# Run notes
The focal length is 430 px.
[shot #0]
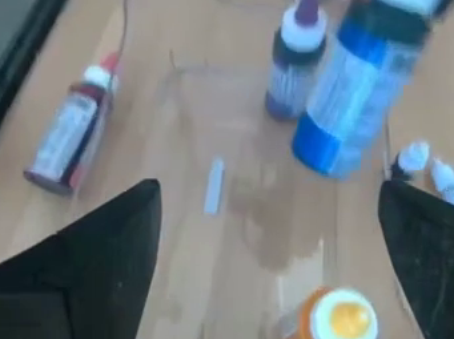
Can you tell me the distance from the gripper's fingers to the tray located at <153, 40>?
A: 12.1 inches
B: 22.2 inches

A

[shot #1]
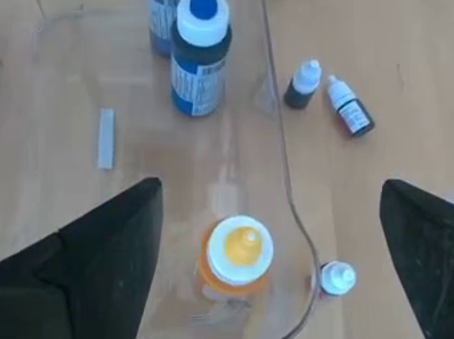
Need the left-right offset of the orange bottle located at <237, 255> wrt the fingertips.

0.3 inches to the left

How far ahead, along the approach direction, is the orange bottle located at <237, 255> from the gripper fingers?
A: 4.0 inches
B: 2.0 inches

B

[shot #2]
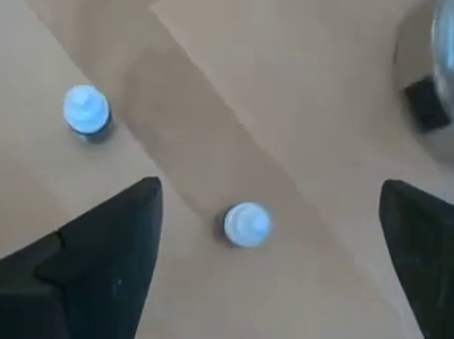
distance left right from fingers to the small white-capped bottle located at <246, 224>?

0.2 inches to the left

